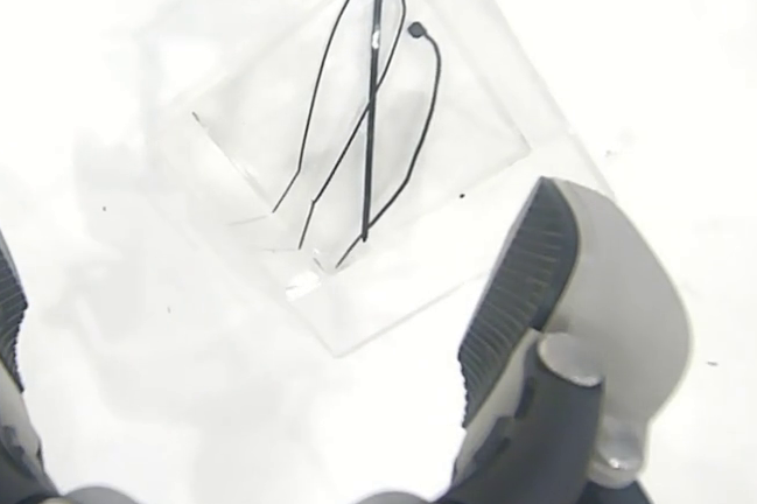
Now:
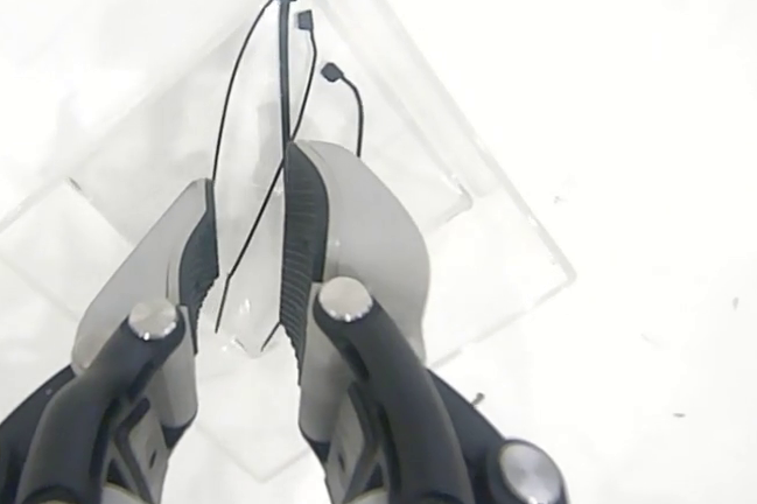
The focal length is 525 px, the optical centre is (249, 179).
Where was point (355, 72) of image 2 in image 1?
[437, 32]
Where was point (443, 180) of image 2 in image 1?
[507, 130]
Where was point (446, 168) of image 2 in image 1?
[510, 119]
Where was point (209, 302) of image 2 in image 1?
[294, 223]
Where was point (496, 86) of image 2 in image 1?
[563, 49]
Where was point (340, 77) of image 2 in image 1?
[423, 35]
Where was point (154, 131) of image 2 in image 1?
[264, 74]
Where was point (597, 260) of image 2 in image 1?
[646, 212]
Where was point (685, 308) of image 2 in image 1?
[729, 263]
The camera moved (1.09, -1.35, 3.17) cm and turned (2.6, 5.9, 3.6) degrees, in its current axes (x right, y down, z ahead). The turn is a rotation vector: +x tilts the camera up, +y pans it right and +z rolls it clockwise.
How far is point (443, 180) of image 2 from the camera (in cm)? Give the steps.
Match in image 1: (507, 130)
Lens distortion: small
With the camera's turn undone = (507, 130) rotated by (-2.6, -5.9, -3.6) degrees = (439, 142)
Disparity in y = 142 - 180 = -38 px
Pixels from centre = 142 - 179 = -37 px
Depth = (focal length * move down - pixels from centre * move ahead) / disparity = (525 * (-1.35) - (-37) * 3.17) / (-38) = (-708.75 - (-117.29)) / (-38) = -591.46 / (-38) = 15.6 cm
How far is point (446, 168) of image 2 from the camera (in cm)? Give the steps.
Match in image 1: (510, 119)
Lens distortion: small
With the camera's turn undone = (510, 119) rotated by (-2.6, -5.9, -3.6) degrees = (441, 131)
Disparity in y = 131 - 168 = -37 px
Pixels from centre = 131 - 179 = -48 px
Depth = (focal length * move down - pixels from centre * move ahead) / disparity = (525 * (-1.35) - (-48) * 3.17) / (-37) = (-708.75 - (-152.16)) / (-37) = -556.59 / (-37) = 15.0 cm
